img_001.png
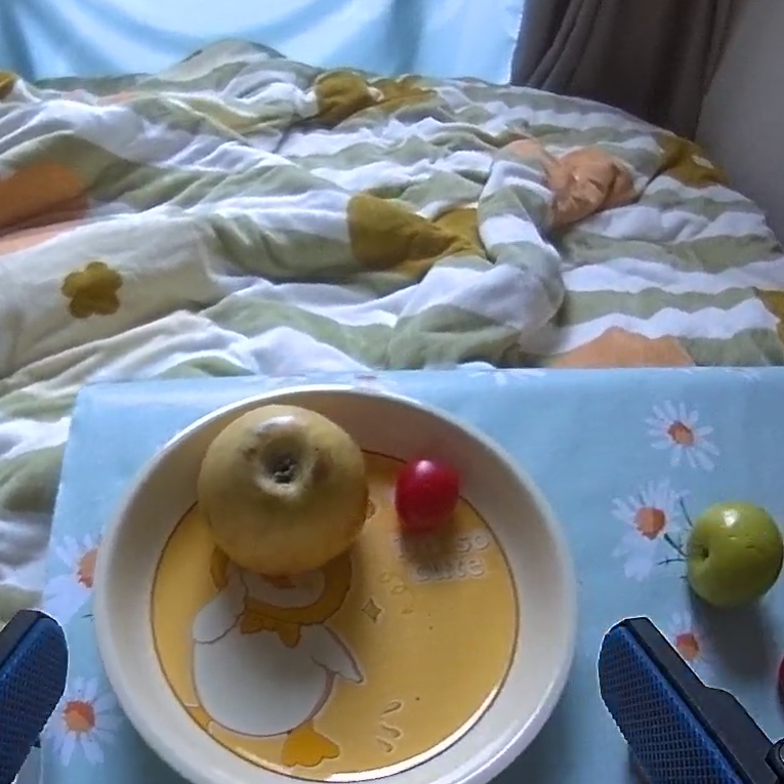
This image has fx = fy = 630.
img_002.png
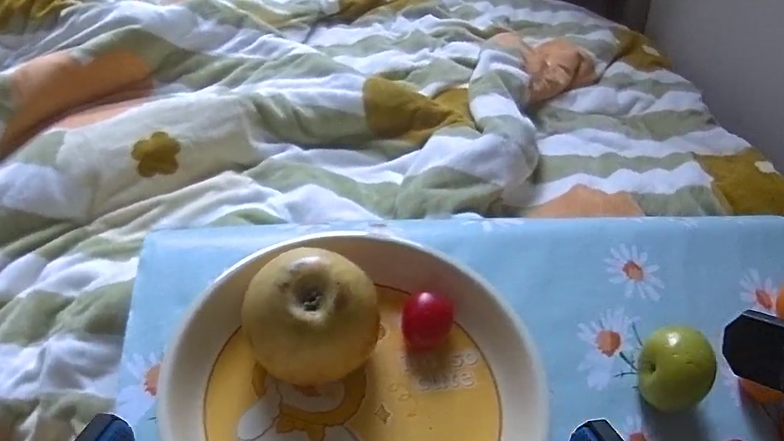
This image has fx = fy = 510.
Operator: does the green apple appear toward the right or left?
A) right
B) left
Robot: A
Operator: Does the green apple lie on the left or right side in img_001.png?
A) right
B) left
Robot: A
